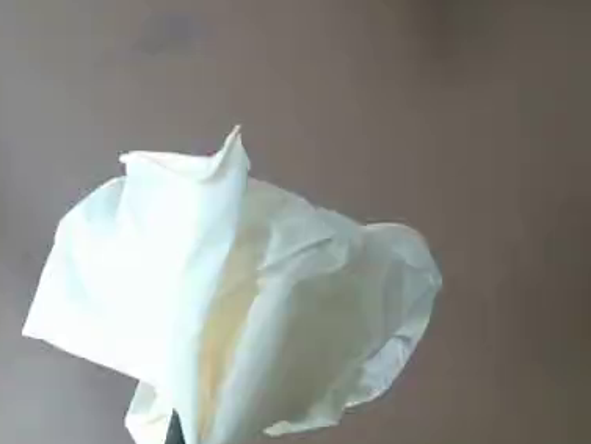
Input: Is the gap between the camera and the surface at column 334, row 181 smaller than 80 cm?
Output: Yes.
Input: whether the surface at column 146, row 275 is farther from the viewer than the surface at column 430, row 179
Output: No.
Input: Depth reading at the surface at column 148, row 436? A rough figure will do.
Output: 15 cm.
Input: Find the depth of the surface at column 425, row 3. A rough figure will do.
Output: 38 cm.
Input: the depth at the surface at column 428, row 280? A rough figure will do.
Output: 15 cm.
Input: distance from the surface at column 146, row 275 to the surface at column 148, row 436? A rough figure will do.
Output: 4 cm.
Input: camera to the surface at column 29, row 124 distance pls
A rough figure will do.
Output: 40 cm.
